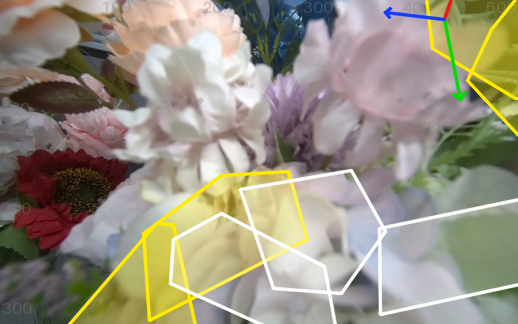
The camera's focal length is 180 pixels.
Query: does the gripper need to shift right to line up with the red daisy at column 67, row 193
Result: No.
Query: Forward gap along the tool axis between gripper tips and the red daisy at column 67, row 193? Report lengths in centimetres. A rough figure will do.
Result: 7 cm.
